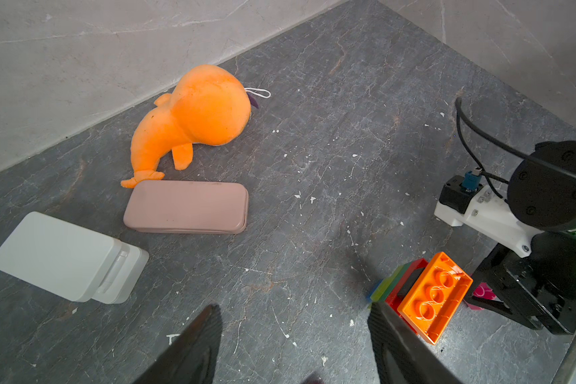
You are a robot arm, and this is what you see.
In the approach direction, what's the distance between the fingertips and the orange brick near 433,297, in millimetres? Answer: 67
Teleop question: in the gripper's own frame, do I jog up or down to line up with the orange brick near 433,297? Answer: down
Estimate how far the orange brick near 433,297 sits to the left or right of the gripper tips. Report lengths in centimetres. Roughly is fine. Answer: right 12
